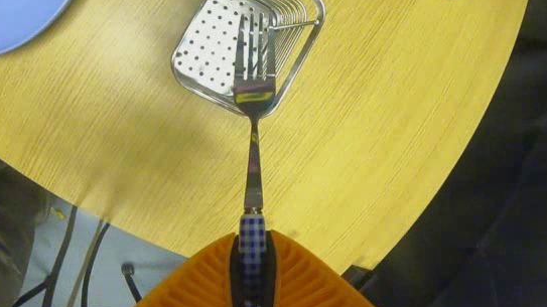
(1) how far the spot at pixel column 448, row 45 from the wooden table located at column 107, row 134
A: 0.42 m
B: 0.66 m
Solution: A
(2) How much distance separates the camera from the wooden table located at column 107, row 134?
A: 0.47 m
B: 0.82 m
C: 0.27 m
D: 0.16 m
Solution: C
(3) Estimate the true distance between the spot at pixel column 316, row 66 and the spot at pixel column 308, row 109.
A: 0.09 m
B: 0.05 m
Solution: B
